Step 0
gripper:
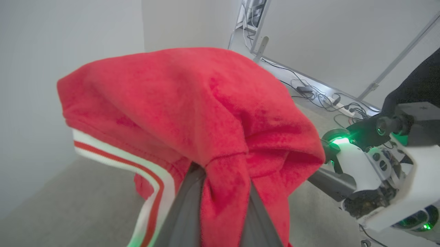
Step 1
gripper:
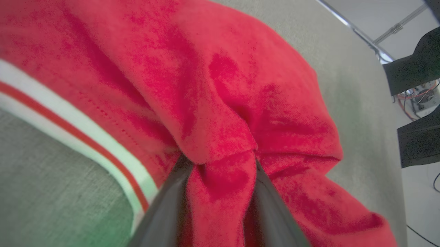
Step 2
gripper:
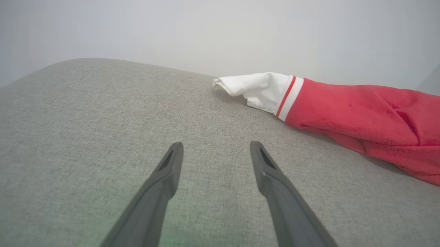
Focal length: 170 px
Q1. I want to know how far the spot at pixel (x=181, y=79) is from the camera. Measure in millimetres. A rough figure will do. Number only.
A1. 289

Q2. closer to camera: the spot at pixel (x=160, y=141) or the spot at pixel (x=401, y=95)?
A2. spot at pixel (x=160, y=141)

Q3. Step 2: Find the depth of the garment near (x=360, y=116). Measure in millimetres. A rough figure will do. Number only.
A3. 193

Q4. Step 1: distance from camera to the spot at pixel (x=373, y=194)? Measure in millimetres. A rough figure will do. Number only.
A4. 185

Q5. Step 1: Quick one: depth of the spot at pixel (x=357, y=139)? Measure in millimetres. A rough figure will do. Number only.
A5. 208

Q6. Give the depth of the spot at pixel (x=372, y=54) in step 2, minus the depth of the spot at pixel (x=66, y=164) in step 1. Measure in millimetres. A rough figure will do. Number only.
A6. 392

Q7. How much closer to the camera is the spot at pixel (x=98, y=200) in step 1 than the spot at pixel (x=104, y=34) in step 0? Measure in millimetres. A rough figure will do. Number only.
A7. 296

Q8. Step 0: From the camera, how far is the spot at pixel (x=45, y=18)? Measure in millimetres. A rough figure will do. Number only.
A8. 267

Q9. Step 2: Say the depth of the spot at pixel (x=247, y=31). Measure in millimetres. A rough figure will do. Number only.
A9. 458

